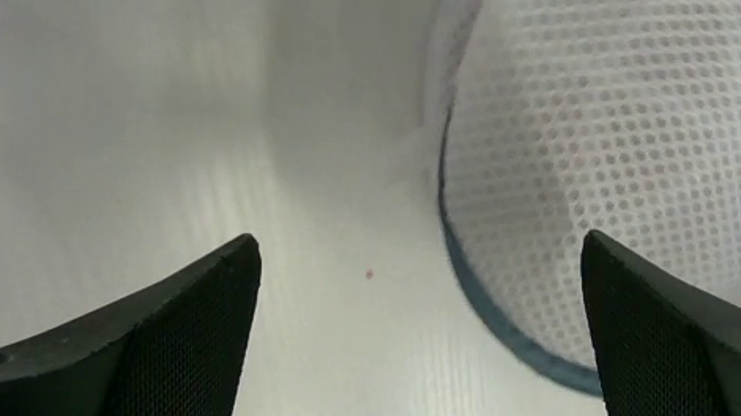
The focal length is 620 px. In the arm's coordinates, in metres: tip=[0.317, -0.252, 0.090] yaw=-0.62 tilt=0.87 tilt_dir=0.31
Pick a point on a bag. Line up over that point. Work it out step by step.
Bag: pixel (666, 85)
Where the gripper would land: (284, 183)
Error right in the image ≈ 0.066 m
Error up in the image ≈ 0.036 m
Image right, in the arm's axes = (cos(yaw), sin(yaw)) = (cos(-0.62), sin(-0.62)) = (0.814, -0.581)
Image up, in the arm's axes = (-sin(yaw), cos(yaw)) = (0.581, 0.814)
Move = error right · image right + error up · image up = 0.066 · (0.814, -0.581) + 0.036 · (0.581, 0.814) = (0.075, -0.009) m
Goal = tip + move = (0.317, -0.252) + (0.075, -0.009) = (0.392, -0.261) m
Distance to move = √(0.075² + (-0.009)²) = 0.076 m
Lined up before moving (within 0.02 m)? 0.076 ≥ 0.02, so no
